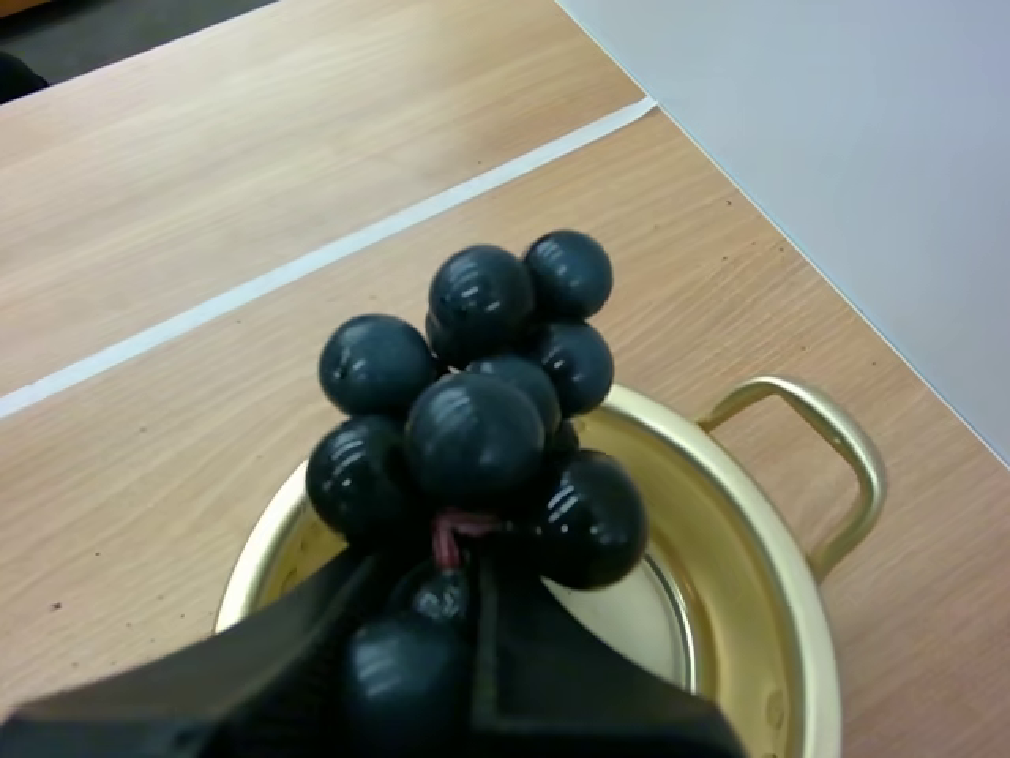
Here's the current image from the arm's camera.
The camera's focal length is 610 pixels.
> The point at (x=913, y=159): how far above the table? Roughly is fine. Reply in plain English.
It's 8 cm up.
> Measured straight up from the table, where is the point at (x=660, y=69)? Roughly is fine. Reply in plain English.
Its height is 2 cm.
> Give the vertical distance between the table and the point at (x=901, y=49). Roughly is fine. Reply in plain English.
Its height is 10 cm.
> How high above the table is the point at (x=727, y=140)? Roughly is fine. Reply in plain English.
It's 2 cm up.
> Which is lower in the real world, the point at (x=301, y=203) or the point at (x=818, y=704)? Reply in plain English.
The point at (x=301, y=203) is lower.
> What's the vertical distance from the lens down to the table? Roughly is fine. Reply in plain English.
The camera is at 25 cm.
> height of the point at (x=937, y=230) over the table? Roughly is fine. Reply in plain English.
Its height is 6 cm.
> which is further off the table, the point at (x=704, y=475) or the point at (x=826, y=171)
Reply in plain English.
The point at (x=704, y=475) is higher.
